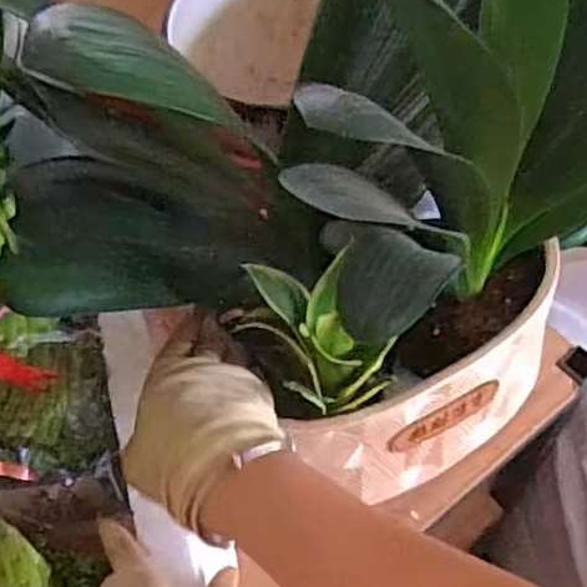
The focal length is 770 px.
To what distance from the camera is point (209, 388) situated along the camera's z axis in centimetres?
43.6

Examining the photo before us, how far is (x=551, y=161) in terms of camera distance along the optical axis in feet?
1.52

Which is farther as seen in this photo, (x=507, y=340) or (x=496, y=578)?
(x=507, y=340)

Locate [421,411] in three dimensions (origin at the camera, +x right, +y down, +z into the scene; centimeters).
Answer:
(8.7, 8.0, 51.2)

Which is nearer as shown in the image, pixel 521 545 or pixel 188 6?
pixel 188 6

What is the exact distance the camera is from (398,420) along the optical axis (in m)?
0.51

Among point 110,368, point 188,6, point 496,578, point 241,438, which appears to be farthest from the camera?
point 188,6

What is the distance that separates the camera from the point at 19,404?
1.702 ft

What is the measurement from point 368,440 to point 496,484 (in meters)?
0.56

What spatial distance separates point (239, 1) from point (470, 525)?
0.71 meters

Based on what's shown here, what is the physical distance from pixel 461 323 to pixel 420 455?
0.10m

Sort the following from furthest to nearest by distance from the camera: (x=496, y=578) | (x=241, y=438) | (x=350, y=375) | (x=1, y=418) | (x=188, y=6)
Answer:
1. (x=188, y=6)
2. (x=1, y=418)
3. (x=350, y=375)
4. (x=241, y=438)
5. (x=496, y=578)

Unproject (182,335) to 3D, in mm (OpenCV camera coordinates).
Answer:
(-72, 28, 499)

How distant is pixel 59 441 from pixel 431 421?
0.27 m

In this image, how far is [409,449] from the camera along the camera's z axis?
54.3 centimetres

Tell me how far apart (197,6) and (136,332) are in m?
0.28

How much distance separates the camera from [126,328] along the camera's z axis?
0.58 meters

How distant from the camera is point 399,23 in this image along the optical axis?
423 millimetres

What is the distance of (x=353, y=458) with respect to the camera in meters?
0.52

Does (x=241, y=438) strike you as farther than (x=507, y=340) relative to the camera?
No

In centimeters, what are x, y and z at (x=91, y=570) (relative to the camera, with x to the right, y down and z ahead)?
(-13.8, 18.9, 51.8)

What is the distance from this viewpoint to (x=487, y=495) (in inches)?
39.51

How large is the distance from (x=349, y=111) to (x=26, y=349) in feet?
0.87
